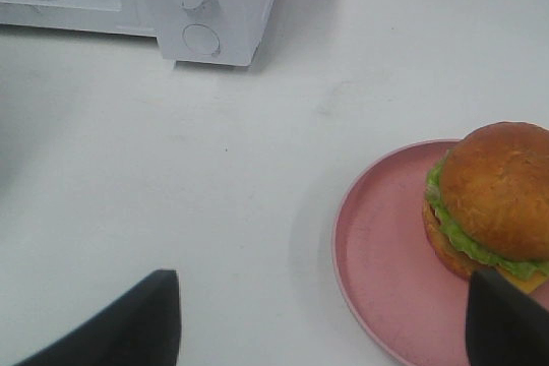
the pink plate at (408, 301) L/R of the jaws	Right
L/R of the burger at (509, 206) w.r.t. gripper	Right
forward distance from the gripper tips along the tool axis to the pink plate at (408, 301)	20.4 cm
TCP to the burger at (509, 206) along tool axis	17.2 cm
